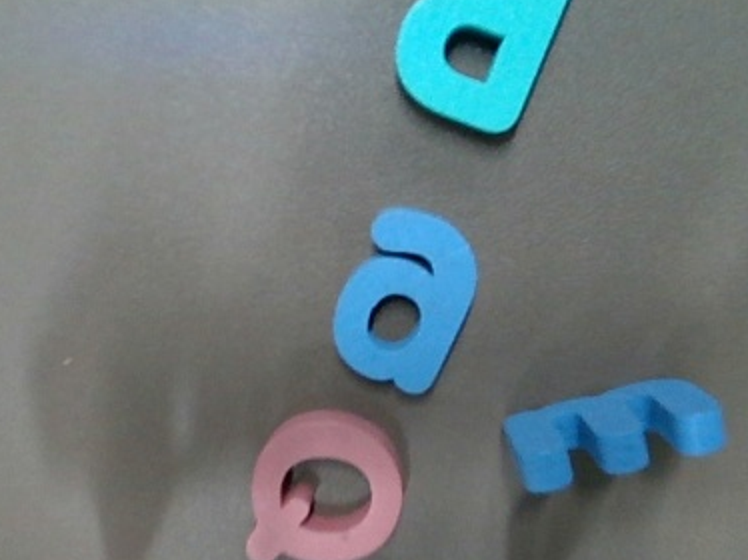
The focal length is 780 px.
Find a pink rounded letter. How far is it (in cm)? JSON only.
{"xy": [291, 529], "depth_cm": 16.3}
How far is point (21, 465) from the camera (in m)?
0.172
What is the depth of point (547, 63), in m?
0.139
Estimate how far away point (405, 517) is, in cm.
16.7
